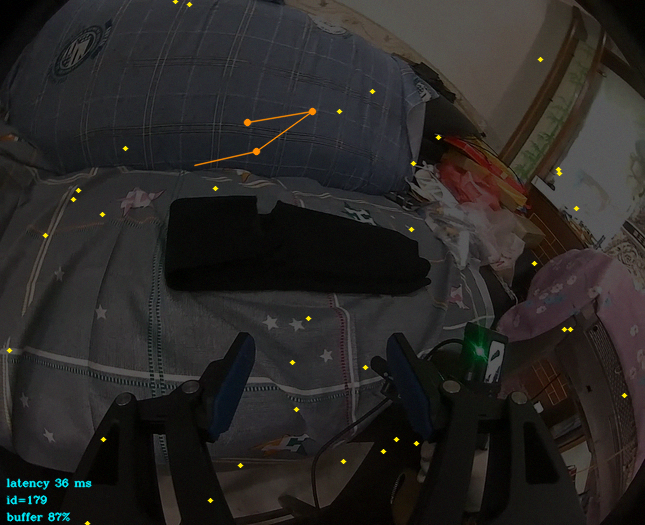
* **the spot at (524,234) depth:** 79.4 cm.
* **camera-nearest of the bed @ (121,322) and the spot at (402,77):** The bed @ (121,322).
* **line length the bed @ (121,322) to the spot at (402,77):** 91.0 cm.
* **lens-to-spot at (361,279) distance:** 37.1 cm.
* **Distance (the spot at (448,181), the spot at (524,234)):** 45.9 cm.
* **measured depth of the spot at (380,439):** 30.7 cm.
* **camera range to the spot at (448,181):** 76.2 cm.
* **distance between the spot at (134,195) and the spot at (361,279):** 40.6 cm.
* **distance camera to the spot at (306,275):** 33.0 cm.
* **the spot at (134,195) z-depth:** 31.7 cm.
